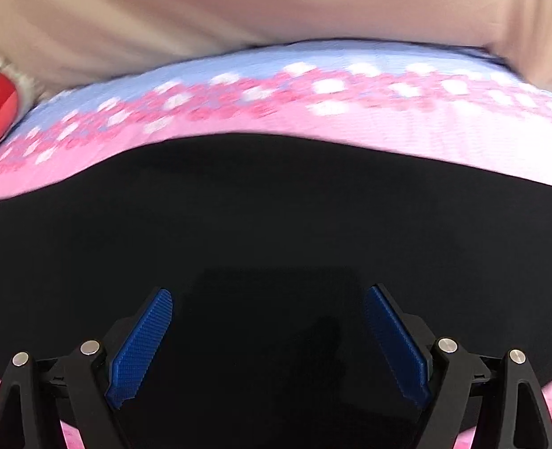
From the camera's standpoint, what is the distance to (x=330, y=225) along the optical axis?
16.5cm

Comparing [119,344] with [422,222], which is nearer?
[119,344]

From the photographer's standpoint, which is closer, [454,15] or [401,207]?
[401,207]

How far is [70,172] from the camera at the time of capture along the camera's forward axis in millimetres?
245

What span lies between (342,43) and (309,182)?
1.094 feet

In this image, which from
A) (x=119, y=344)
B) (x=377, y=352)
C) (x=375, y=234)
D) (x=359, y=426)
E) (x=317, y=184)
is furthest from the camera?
(x=317, y=184)

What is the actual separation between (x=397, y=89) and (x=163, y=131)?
0.923 ft

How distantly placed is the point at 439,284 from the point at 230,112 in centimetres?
25.2

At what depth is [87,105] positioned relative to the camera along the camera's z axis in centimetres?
35.9

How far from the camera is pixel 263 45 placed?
0.39 m

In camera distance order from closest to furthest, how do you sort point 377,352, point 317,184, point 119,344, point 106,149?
1. point 119,344
2. point 377,352
3. point 317,184
4. point 106,149

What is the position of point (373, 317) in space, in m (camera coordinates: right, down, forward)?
(0.040, 0.039, 0.106)

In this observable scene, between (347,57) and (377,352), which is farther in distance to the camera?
(347,57)

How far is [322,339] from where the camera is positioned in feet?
0.42

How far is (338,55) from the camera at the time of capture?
35.6cm

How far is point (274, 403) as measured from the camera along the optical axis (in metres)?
0.11

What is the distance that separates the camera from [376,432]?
0.319 ft

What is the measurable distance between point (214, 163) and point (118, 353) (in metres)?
0.15

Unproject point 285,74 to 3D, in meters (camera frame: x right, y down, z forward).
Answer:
(0.014, -0.198, 0.328)

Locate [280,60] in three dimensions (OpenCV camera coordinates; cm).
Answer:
(0.8, -24.0, 35.7)

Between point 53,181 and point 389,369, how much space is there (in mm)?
355

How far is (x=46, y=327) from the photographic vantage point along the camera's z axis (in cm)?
13.0

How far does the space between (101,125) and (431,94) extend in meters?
0.43
